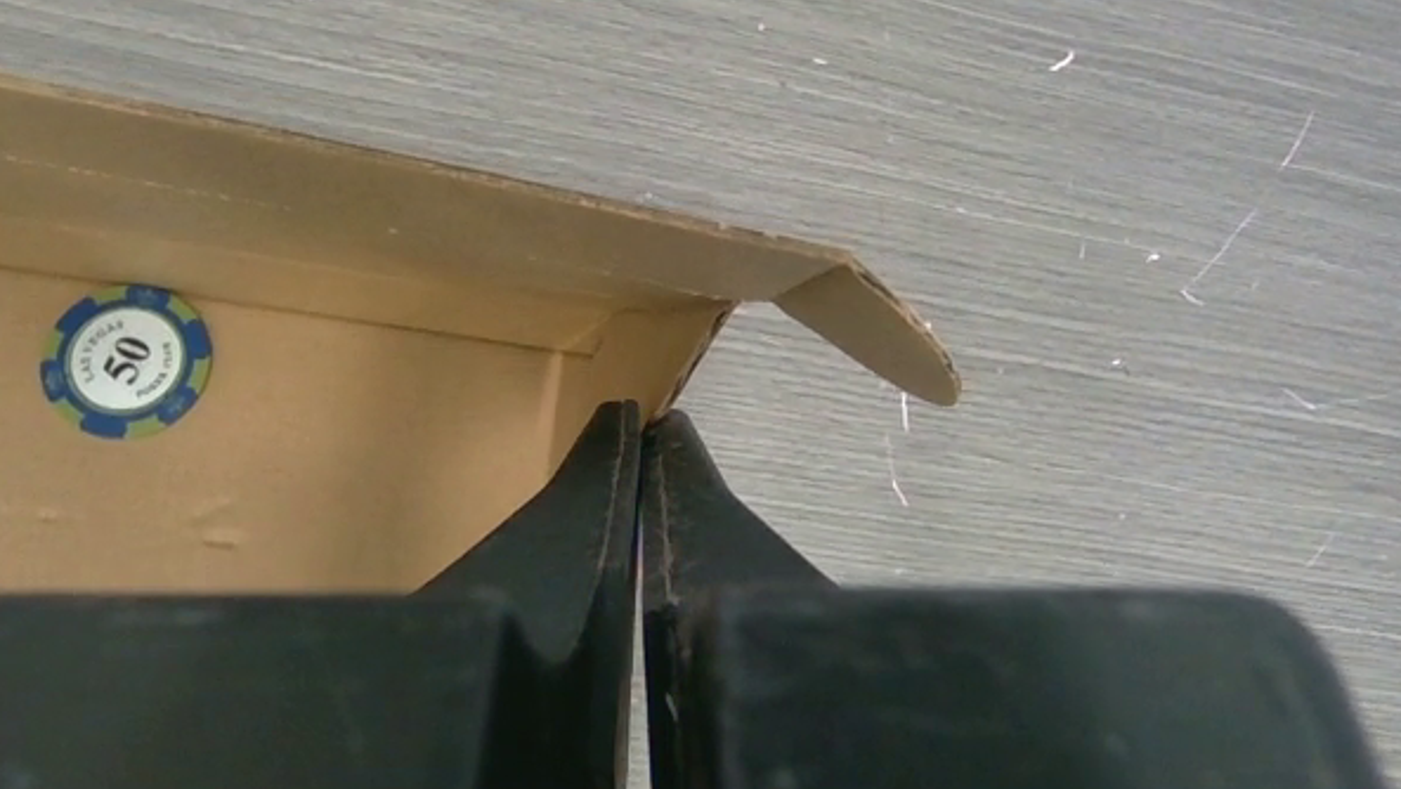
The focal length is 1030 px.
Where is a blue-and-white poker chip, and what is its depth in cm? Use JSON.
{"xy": [128, 355], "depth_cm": 25.9}
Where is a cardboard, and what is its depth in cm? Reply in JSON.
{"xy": [353, 407], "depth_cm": 26.9}
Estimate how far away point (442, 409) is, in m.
0.27
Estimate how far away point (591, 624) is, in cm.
7.4
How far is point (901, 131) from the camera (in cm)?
32.7
